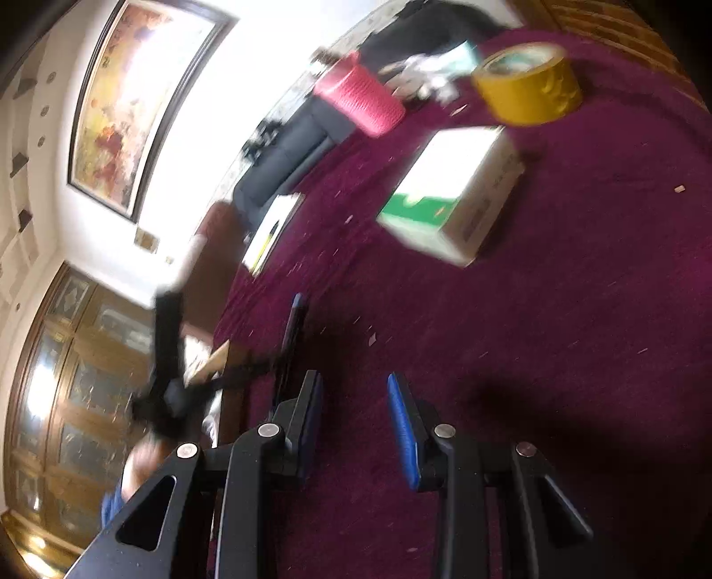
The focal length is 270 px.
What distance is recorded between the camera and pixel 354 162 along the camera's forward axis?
1.387 feet

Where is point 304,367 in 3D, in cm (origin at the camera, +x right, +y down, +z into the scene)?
(-4.9, 6.3, 27.8)

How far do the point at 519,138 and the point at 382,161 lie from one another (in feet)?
0.68

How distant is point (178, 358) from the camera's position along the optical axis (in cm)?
18.8

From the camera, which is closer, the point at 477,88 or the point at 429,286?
the point at 429,286

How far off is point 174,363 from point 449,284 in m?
0.22

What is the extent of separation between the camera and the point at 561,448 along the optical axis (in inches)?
3.54

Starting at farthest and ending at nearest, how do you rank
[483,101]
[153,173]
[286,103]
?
[153,173] → [286,103] → [483,101]

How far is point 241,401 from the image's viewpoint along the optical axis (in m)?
0.36

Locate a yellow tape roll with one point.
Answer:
(527, 84)

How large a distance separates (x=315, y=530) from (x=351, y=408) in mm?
117

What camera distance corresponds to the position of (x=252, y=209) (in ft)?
5.09

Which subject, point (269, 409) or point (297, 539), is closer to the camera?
point (297, 539)

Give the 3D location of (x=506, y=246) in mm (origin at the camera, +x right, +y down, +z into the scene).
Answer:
(105, -41, 161)

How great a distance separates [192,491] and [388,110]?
18.98 inches

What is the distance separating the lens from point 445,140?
0.19m

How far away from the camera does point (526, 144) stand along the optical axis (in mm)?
172

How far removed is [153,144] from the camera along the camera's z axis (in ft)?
4.21
